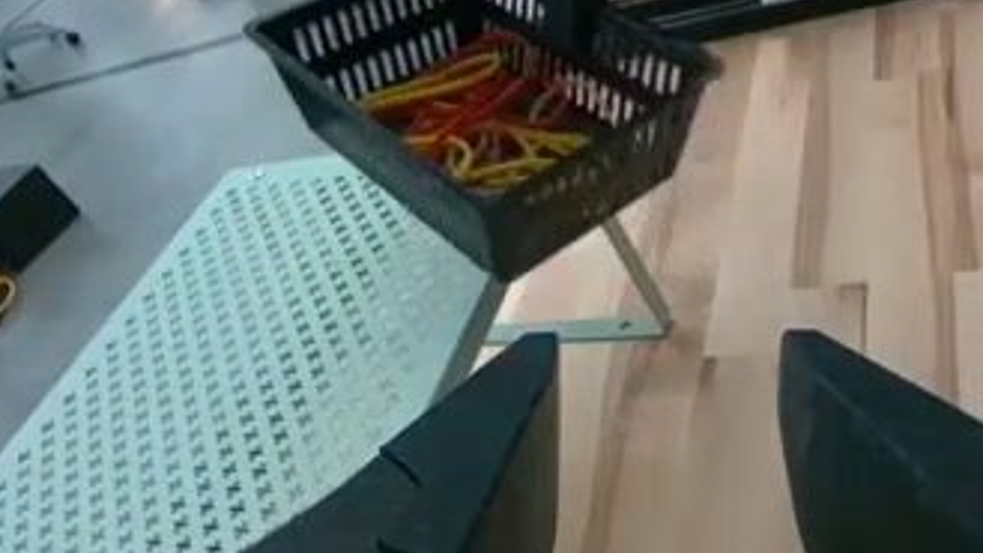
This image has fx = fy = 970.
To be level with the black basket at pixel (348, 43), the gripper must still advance 313 millimeters.
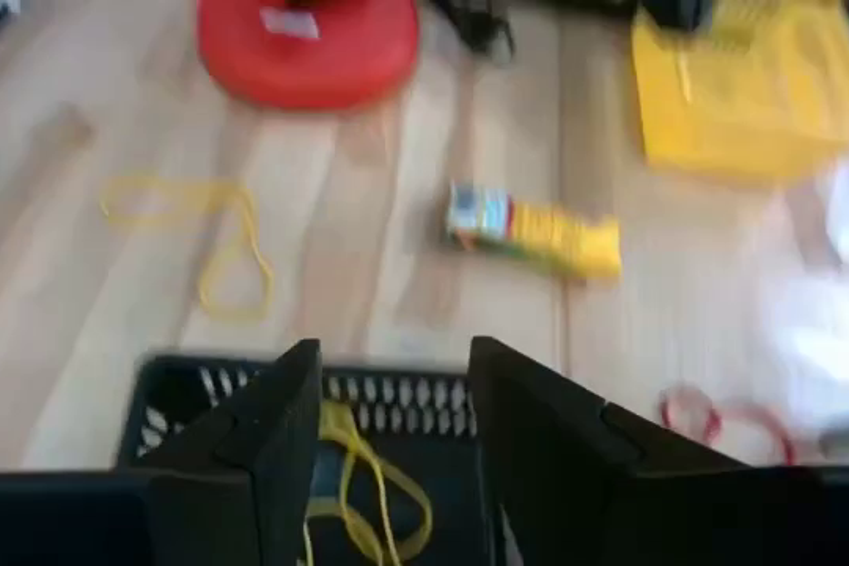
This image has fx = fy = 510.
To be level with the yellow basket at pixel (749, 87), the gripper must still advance 292 millimeters.
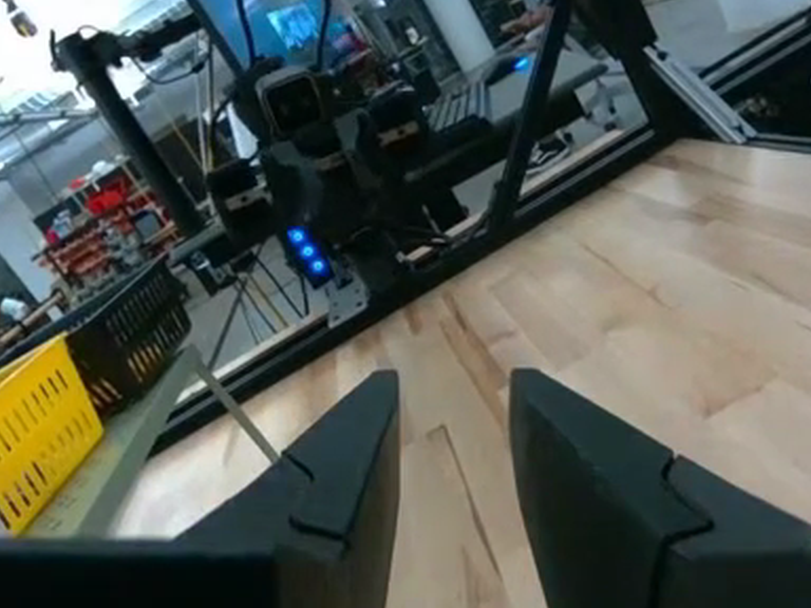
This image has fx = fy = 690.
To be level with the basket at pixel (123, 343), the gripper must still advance 259 millimeters.
